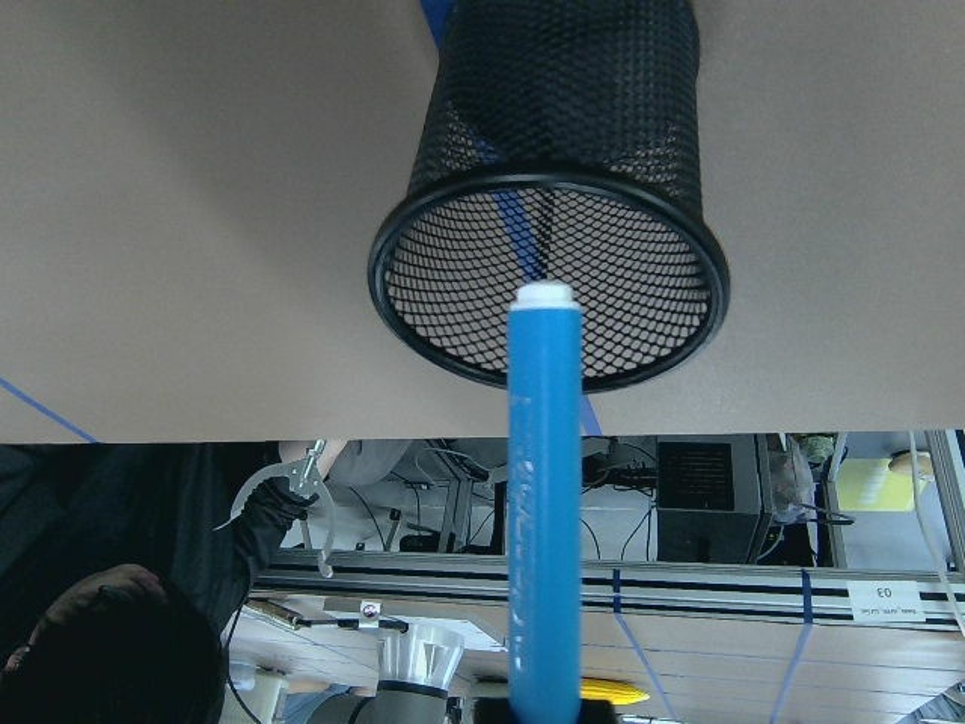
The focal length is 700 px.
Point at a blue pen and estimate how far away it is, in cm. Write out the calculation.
Location: (542, 500)
Edge pixels: (508, 502), (579, 502)
Span in pixels = 579 - 508 = 71 px
Physical span ≈ 1.3 cm
Distance from the camera = focal length · physical span / span in pixels = 700 · 1.3 / 71 = 12.8 cm
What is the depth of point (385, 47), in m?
0.235
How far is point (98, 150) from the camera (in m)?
0.293
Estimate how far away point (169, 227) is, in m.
0.332
